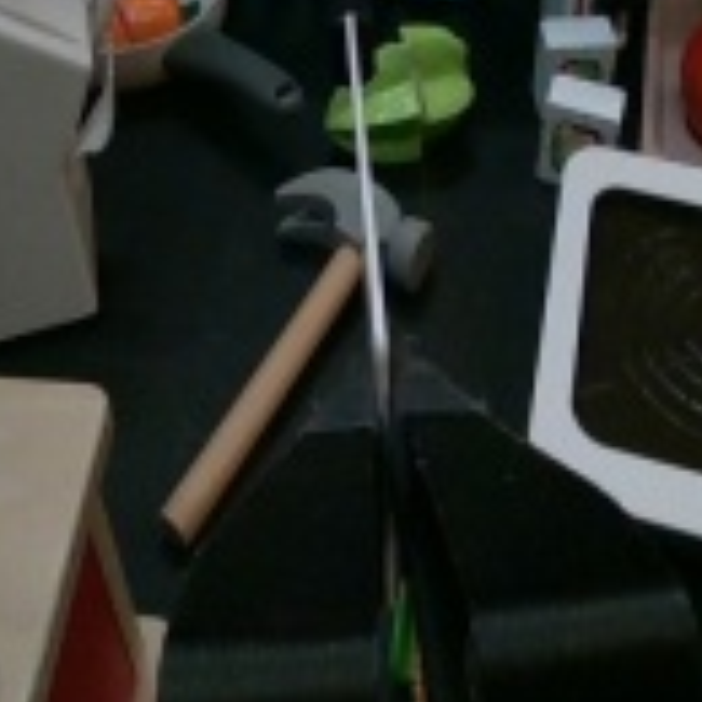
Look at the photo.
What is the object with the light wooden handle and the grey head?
It is a claw hammer.
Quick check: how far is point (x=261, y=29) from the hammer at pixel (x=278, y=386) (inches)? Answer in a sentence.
A straight line from point (x=261, y=29) to the hammer at pixel (x=278, y=386) would be 9.9 inches long.
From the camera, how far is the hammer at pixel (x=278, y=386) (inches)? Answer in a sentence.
The image puts the hammer at pixel (x=278, y=386) at a depth of 15.2 inches.
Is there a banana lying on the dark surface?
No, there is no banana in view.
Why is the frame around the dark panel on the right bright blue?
It's white, not blue.
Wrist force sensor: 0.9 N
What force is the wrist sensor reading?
The wrist force sensor reads 0.9 N.
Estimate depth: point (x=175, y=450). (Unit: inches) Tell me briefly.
The distance from the camera to point (x=175, y=450) is 15.5 inches.
